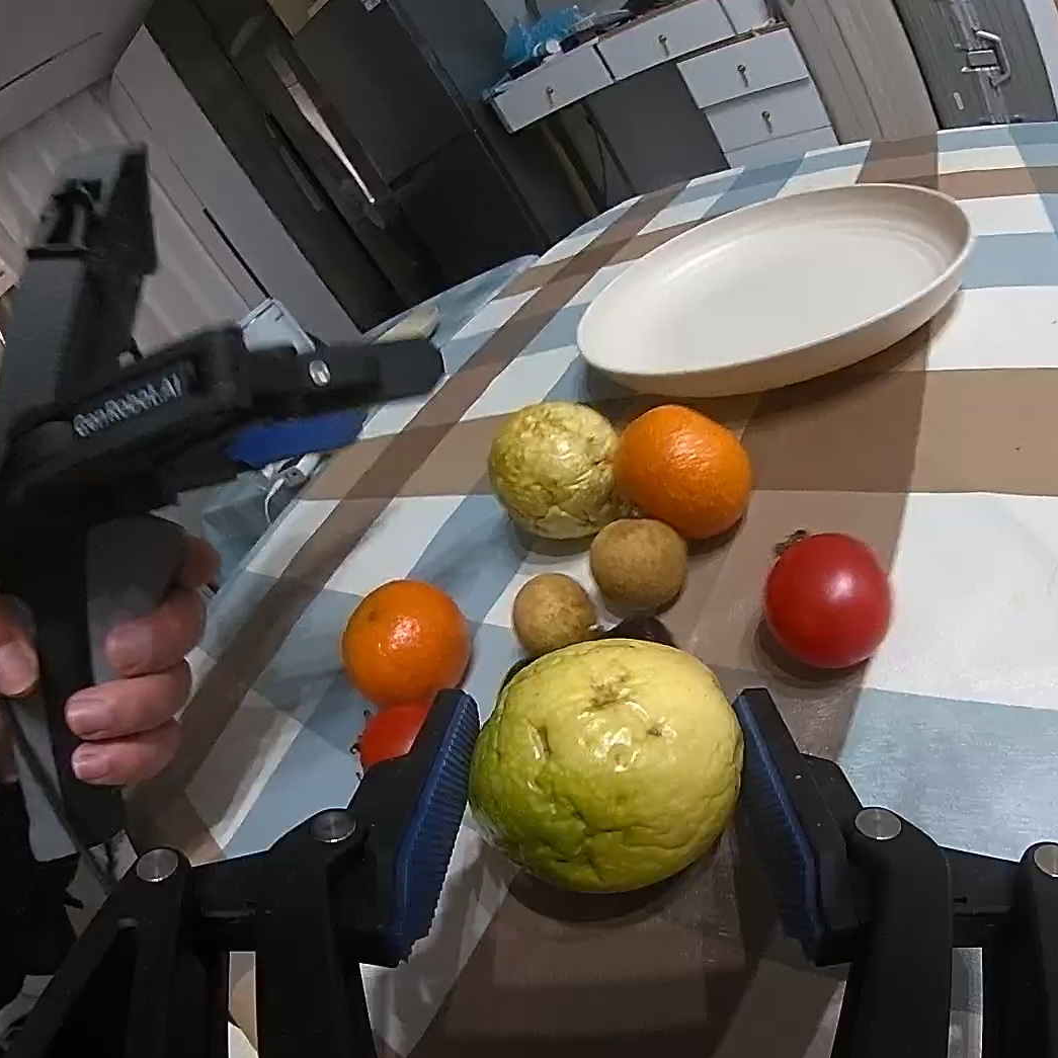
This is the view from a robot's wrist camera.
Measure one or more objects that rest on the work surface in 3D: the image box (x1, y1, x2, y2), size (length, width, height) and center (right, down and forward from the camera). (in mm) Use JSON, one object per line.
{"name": "red tomato", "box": [764, 534, 891, 669], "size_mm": [26, 24, 27], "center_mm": [68, 21, 125]}

